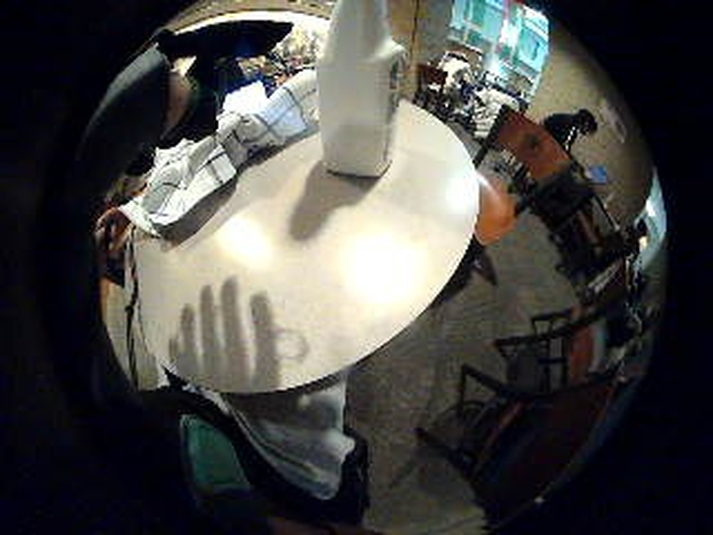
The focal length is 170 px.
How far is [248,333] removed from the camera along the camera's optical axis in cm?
11.0

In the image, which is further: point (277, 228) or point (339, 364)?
point (277, 228)

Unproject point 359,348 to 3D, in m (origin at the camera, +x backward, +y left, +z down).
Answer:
(-0.114, 0.001, 0.067)

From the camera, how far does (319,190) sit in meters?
0.175

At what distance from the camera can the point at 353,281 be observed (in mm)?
136

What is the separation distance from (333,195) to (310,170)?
0.168 ft

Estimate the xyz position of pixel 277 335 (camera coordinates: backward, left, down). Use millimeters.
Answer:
(-112, 64, 59)

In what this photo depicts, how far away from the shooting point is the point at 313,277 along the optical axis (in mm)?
135

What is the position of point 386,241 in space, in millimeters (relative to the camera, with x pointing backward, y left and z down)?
(-154, -23, -15)

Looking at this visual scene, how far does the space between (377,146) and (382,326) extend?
161 mm

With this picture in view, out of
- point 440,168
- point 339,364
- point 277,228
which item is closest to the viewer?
point 339,364

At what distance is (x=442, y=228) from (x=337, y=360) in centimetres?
15.6

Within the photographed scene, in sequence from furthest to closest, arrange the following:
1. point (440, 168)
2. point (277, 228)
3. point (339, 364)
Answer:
point (440, 168) > point (277, 228) > point (339, 364)

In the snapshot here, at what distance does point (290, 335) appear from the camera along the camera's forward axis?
0.114 metres

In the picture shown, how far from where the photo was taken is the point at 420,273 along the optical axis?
14.2cm

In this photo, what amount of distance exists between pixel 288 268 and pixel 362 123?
142 mm

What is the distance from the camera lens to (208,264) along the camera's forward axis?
128 mm

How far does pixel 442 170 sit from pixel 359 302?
215 mm

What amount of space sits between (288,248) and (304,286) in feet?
0.128

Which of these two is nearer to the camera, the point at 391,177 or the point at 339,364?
the point at 339,364

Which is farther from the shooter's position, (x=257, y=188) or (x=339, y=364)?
(x=257, y=188)

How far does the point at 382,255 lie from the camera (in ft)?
0.485

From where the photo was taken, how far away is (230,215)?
0.154 metres
